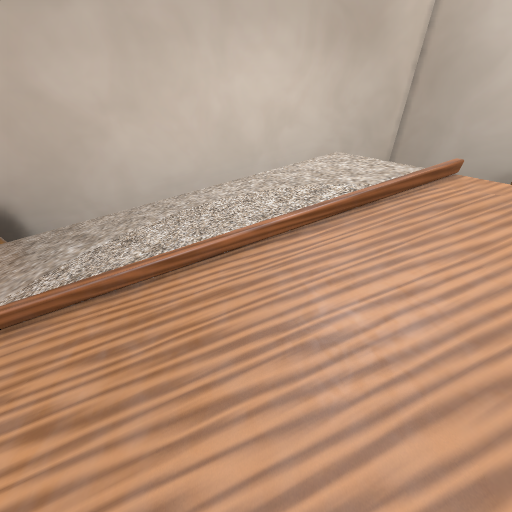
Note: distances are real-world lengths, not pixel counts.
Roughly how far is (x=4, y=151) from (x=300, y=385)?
1408 millimetres

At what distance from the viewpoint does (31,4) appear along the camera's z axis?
0.613 metres

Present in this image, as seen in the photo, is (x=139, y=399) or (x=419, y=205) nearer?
(x=139, y=399)

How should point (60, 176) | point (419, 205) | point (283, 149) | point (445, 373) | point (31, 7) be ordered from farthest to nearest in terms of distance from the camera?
point (283, 149) → point (60, 176) → point (31, 7) → point (419, 205) → point (445, 373)

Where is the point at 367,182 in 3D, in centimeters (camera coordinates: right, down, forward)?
(41.8, -27.5, 67.3)

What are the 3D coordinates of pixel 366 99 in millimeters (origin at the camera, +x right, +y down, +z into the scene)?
(712, -1009, 1158)

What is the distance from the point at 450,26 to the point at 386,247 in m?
1.538

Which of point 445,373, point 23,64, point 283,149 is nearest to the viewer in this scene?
point 445,373

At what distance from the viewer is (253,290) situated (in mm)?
366

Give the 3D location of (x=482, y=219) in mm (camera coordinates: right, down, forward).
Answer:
(529, -85, 420)

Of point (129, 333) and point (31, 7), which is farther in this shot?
point (31, 7)

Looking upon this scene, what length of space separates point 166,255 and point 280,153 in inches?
41.76

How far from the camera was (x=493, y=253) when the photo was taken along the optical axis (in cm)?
34.3

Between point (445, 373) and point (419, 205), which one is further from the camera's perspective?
point (419, 205)

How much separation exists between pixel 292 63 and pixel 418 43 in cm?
84.3

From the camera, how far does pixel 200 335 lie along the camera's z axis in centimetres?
30.9

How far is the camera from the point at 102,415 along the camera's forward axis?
0.243 metres

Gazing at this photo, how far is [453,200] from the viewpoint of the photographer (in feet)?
1.630

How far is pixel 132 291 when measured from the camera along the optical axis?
42.1 centimetres

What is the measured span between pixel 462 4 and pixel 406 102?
0.400 meters

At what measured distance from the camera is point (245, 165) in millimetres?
1138

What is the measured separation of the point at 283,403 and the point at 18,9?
54.20 inches

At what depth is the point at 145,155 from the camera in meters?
0.943
